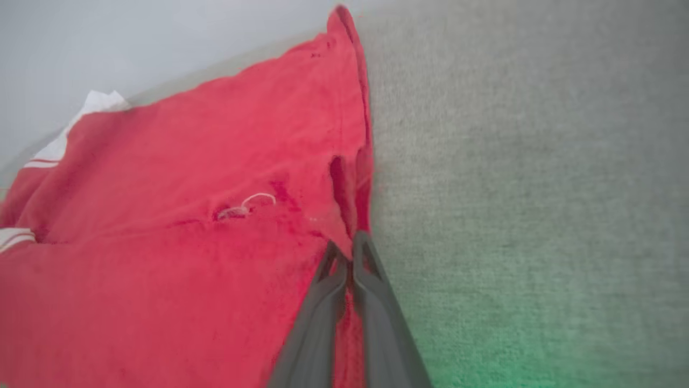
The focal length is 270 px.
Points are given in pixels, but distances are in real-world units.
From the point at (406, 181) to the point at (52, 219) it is 31 cm.
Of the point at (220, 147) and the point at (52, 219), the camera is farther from the point at (52, 219).
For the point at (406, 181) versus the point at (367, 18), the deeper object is the point at (367, 18).
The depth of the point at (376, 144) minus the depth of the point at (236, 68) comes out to -10 cm.
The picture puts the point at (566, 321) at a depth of 9 cm.
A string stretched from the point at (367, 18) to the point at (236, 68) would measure 13 cm.
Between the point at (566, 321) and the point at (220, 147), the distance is 20 cm.
